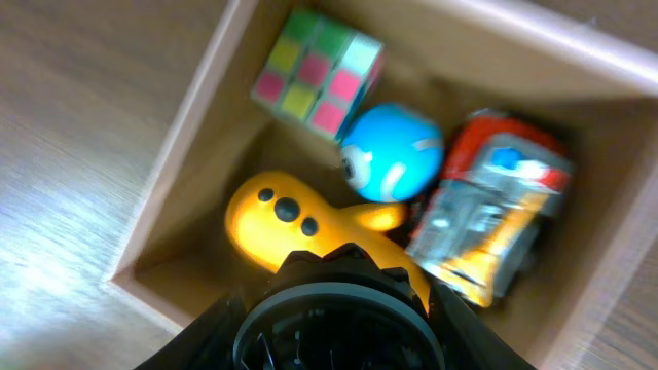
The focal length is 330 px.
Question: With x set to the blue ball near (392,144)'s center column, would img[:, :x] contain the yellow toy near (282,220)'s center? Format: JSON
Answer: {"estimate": "yes"}

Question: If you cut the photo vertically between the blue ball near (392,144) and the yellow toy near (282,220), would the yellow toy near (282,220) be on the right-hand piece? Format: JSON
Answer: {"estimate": "no"}

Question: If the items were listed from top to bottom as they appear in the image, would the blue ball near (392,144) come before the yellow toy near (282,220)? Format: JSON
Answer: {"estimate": "yes"}

